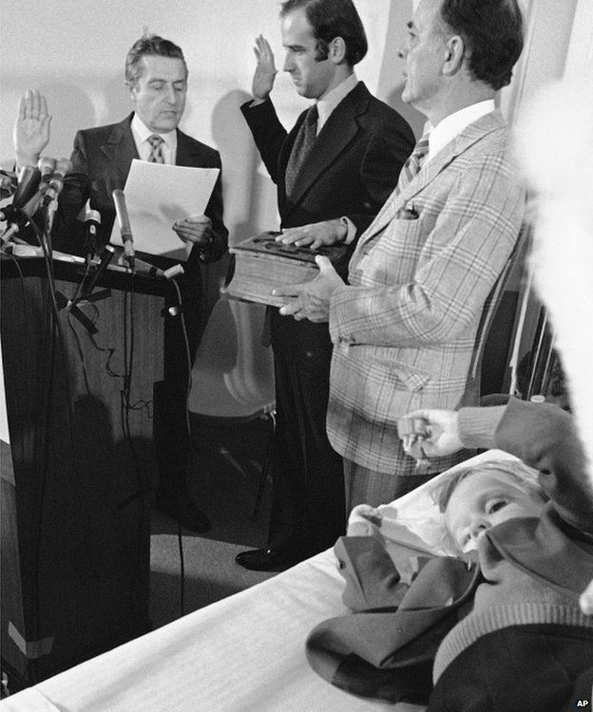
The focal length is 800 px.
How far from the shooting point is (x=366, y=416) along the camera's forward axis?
1721 mm

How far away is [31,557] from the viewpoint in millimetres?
1689

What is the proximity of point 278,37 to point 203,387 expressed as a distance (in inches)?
46.8

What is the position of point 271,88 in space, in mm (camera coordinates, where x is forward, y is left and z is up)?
(2494, 79, 834)

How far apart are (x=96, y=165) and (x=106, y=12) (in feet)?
1.24

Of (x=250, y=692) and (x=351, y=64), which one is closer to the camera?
(x=250, y=692)

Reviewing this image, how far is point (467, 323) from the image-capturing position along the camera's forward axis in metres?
1.55

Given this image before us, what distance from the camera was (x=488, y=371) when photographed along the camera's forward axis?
124 inches

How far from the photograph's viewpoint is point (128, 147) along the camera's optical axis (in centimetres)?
217

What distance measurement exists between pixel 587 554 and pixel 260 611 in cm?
51

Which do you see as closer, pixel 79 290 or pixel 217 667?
pixel 217 667

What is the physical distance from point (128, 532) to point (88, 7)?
1.29m

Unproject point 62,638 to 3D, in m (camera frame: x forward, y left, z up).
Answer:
(1.79, 0.53, -0.63)

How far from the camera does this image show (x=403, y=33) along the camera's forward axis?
2.66 meters

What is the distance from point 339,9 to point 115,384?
1.29 m

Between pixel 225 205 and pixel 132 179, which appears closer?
pixel 132 179

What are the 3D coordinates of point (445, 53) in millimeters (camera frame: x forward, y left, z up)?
(1575, -293, 596)

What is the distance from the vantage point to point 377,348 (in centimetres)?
167

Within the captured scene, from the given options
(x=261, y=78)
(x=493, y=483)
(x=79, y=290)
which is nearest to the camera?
(x=493, y=483)

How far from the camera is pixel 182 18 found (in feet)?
7.23

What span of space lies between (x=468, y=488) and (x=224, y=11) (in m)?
1.64

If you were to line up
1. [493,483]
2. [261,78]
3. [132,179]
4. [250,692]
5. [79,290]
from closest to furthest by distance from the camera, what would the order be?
[250,692] < [493,483] < [79,290] < [132,179] < [261,78]

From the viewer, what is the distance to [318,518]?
2.40m
